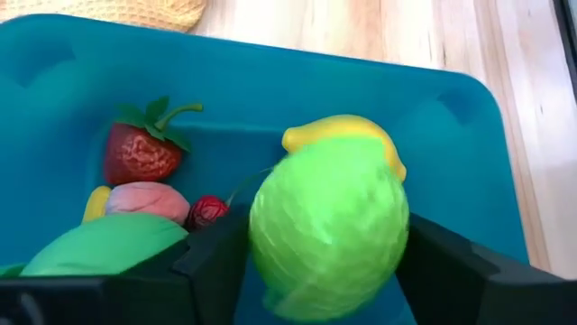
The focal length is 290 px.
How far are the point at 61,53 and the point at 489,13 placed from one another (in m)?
0.30

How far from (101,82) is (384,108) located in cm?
13.9

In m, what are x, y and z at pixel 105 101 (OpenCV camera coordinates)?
(-0.081, -0.028, 0.126)

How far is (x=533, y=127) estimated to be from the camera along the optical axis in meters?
0.23

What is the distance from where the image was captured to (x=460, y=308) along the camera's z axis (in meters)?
0.07

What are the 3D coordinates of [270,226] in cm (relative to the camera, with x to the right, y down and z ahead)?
(-0.6, 1.7, 8.4)

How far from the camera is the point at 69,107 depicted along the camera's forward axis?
0.371ft

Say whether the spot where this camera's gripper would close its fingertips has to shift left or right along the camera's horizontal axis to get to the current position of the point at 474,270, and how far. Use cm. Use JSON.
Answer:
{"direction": "right", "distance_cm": 2.8}

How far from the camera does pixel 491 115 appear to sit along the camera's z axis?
0.13 m

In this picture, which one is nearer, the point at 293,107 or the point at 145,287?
the point at 145,287

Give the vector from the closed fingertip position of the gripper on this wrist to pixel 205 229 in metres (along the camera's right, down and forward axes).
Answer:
(-0.034, -0.001, -0.028)

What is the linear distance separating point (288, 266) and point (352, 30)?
0.18 m

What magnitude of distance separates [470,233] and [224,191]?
0.12 m

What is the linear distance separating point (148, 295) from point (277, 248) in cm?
4.3

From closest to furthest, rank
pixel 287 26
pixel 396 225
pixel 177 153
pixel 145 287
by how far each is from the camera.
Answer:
pixel 145 287 → pixel 396 225 → pixel 177 153 → pixel 287 26

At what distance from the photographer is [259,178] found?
15.8 cm

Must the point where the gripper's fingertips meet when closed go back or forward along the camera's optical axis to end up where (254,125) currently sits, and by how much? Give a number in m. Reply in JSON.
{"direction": "forward", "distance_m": 0.052}

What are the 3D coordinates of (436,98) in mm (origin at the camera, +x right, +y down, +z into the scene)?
(77, -35, 152)

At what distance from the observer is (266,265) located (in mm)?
85

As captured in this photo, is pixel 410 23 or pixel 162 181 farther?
pixel 410 23

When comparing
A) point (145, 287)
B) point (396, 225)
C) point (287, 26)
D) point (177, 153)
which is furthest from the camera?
point (287, 26)

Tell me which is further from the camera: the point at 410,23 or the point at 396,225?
the point at 410,23

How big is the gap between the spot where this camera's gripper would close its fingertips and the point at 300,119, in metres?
0.07

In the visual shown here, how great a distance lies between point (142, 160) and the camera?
12.3cm

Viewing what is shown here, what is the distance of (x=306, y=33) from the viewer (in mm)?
192

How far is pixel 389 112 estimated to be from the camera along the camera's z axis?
0.17 m
